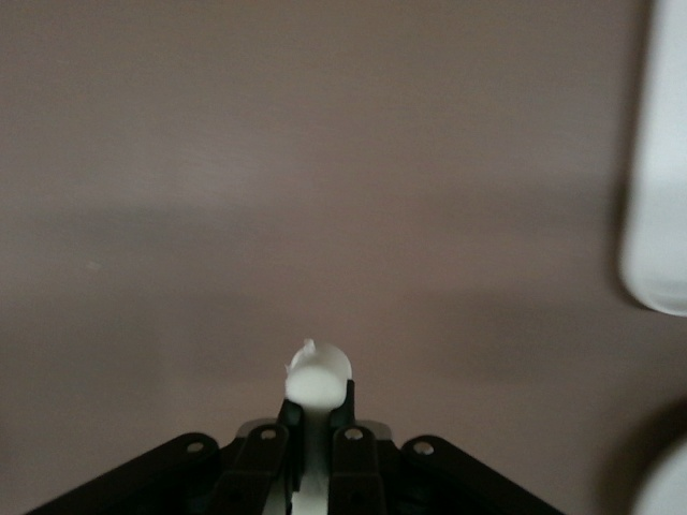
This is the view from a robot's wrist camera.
Q1. Could you estimate how far the point at (429, 310) is from the camera in centimetres?
A1. Roughly 28.6 centimetres.

Q2. Between the point at (44, 218) and the point at (631, 305), which is nearer the lens?
A2. The point at (631, 305).

Q3. Of the point at (526, 287) and the point at (23, 488), which is a longer way from the camera?
A3. The point at (23, 488).

Q4. Depth reading at the point at (469, 48) in centimetres?
A4. Roughly 25.5 centimetres.

Q5. What's the depth to the point at (31, 65) in centimetres?
A5. Roughly 29.3 centimetres.

Q6. How far are the point at (23, 488) and the point at (631, 305) from each other in centimetres?
A6. Roughly 50.5 centimetres.

Q7. Any idea how far the point at (469, 48) is from the point at (429, 310) in centimetres?
A7. Roughly 16.9 centimetres.

